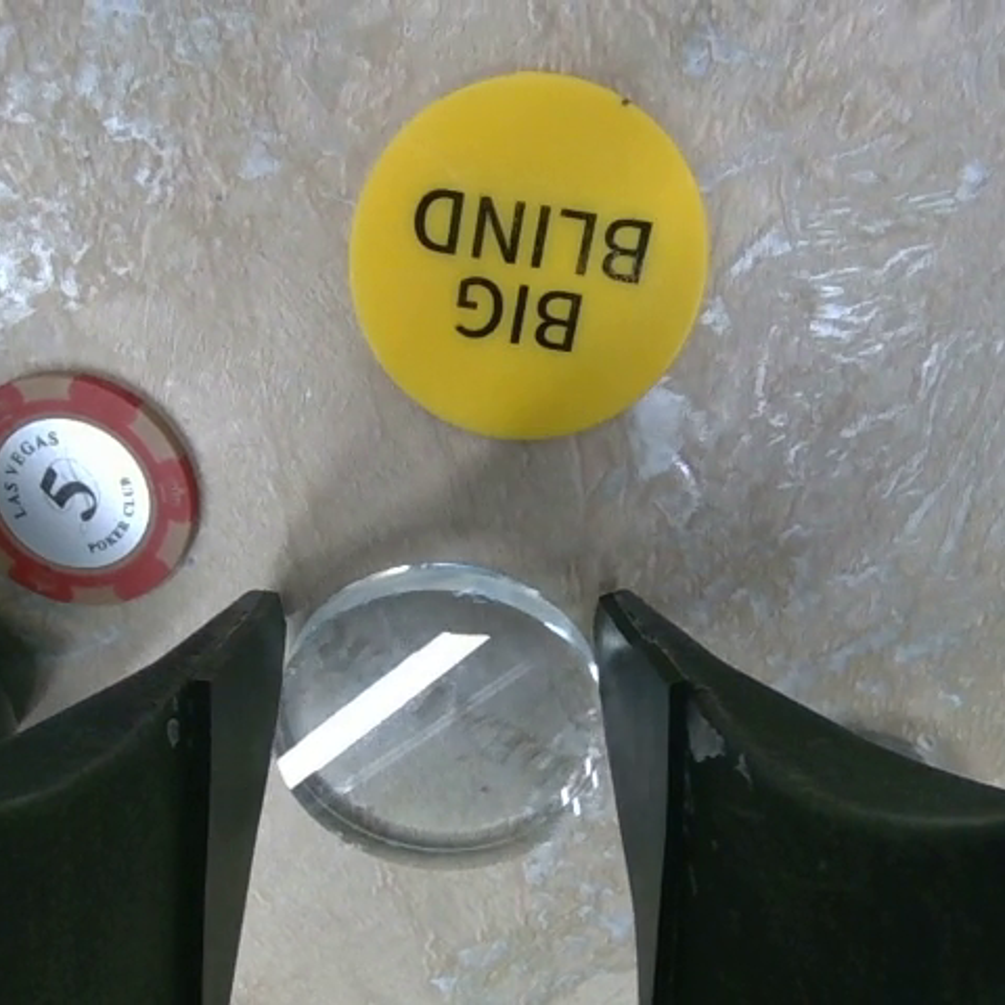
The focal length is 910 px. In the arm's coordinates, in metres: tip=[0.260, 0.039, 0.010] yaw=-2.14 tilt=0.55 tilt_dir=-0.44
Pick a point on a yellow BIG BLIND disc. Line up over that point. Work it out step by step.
Yellow BIG BLIND disc: at (526, 231)
Spot straight below the gripper: (438, 609)
Error right in the picture ≈ 0.012 m
Error up in the picture ≈ 0.059 m
Picture right, in the arm's axes = (cos(yaw), sin(yaw)) = (cos(-2.14), sin(-2.14)) = (-0.539, -0.842)
Picture up, in the arm's axes = (-sin(yaw), cos(yaw)) = (0.842, -0.539)
Move = error right * picture right + error up * picture up = 0.012 * (-0.539, -0.842) + 0.059 * (0.842, -0.539) = (0.043, -0.042) m
New position = tip + move = (0.260, 0.039) + (0.043, -0.042) = (0.303, -0.003) m
Distance to move = sqrt(0.043^2 + (-0.042)^2) = 0.060 m
Lined up before the move (within 0.02 m)? 0.060 >= 0.02, so no
